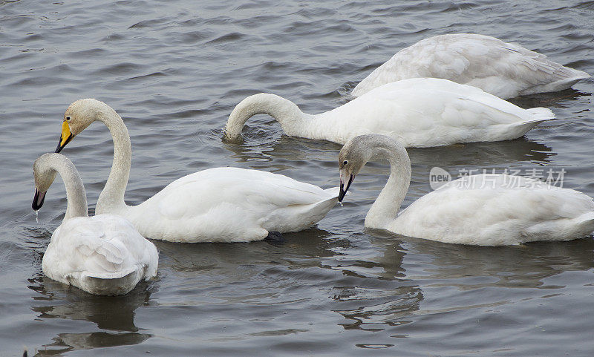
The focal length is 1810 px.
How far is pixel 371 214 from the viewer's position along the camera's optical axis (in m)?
16.5

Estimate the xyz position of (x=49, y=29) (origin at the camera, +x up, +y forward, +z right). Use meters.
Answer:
(2.49, 30.14, -4.12)

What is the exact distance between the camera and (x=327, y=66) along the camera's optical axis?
26906 mm

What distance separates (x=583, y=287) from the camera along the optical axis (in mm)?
13508

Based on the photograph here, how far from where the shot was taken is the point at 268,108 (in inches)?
885

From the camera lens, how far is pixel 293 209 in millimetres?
16016

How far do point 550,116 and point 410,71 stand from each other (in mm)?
3635

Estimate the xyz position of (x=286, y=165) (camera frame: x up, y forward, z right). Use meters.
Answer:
(0.14, 20.16, -0.12)

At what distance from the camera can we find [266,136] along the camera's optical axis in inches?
900

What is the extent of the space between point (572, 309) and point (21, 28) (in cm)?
1891

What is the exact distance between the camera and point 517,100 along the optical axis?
77.4 ft

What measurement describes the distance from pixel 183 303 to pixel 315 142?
8553 millimetres

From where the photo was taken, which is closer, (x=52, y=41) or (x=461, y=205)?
(x=461, y=205)

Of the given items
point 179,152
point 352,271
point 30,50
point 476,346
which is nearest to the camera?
point 476,346

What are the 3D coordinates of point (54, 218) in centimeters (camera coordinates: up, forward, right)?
(-38, 1717, -230)

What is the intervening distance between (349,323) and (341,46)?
16218 mm

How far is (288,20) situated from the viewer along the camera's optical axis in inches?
1224

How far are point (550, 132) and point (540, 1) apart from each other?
402 inches

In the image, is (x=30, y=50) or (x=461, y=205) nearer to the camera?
(x=461, y=205)

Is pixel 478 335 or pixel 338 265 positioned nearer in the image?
pixel 478 335

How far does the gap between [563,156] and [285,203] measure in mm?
4541

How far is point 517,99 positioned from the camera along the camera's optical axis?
23703 mm

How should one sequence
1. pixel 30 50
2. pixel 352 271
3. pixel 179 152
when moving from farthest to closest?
1. pixel 30 50
2. pixel 179 152
3. pixel 352 271
